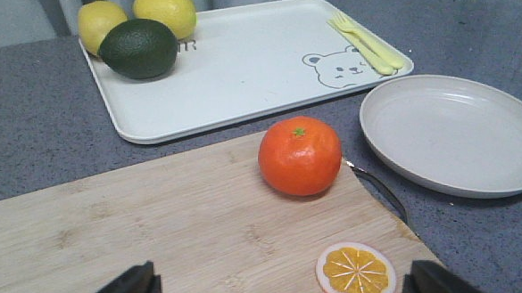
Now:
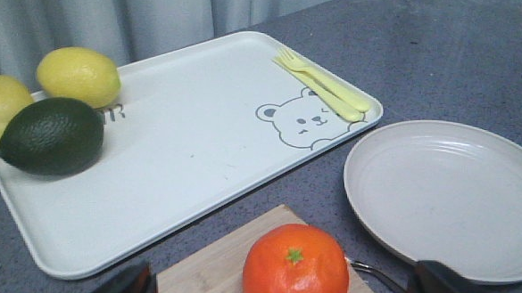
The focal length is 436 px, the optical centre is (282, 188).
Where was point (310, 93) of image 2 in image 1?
[353, 49]
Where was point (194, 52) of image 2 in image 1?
[262, 9]
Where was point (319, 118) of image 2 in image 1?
[355, 68]
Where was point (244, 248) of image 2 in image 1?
hidden
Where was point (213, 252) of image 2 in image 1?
[244, 140]
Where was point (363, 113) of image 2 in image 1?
[396, 69]
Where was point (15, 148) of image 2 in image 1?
[111, 49]
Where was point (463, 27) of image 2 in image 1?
[514, 15]
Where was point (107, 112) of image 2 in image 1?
[183, 44]
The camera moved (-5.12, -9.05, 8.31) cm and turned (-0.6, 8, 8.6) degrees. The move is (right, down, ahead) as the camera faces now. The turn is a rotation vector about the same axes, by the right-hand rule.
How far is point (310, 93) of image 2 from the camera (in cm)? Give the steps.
Match in image 1: (353, 49)
Lens distortion: small
Without the rotation = (353, 49) rotated by (0.6, -8, -8.6) degrees = (270, 41)
Parallax in y = 41 − 93 = -52 px
Pixels from centre = 41 − 188 = -147 px
Depth = (focal length × move down − pixels from centre × move ahead) ÷ parallax = (436 × (-9.05) − (-147) × 8.31) ÷ (-52) = (-3945.8 − (-1221.57)) ÷ (-52) = -2724.23 ÷ (-52) = 52.4 cm
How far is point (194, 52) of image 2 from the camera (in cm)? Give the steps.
Match in image 1: (262, 9)
Lens distortion: small
Without the rotation = (262, 9) rotated by (0.6, -8, -8.6) degrees = (172, 10)
Parallax in y = 10 − 52 = -42 px
Pixels from centre = 10 − 188 = -178 px
Depth = (focal length × move down − pixels from centre × move ahead) ÷ parallax = (436 × (-9.05) − (-178) × 8.31) ÷ (-42) = (-3945.8 − (-1479.18)) ÷ (-42) = -2466.62 ÷ (-42) = 58.7 cm
